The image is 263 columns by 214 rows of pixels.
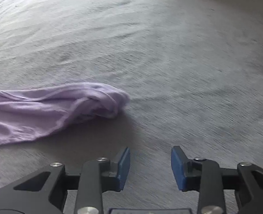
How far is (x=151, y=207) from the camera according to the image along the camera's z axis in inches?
7.47

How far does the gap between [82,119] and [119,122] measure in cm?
4.8

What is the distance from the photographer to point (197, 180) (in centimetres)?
8.7

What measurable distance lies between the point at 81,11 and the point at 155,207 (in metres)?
0.55

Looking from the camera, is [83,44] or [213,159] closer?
[213,159]

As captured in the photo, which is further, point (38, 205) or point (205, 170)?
point (205, 170)

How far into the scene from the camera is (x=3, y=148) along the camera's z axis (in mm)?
261

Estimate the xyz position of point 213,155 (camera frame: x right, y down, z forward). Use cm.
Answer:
(8.9, 5.4, 21.4)

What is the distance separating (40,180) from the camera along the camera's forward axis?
0.08 metres

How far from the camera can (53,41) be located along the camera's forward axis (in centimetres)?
44.8

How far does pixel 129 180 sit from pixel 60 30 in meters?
0.41

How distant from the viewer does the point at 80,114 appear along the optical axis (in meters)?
0.25

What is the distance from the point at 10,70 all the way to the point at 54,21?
217mm

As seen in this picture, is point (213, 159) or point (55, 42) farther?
point (55, 42)

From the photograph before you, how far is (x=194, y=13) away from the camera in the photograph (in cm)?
44.9

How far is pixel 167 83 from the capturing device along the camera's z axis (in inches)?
11.93

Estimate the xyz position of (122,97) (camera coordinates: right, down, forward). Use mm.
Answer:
(-11, -12, 256)

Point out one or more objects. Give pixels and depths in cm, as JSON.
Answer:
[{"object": "bed", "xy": [153, 26], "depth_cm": 42.4}]
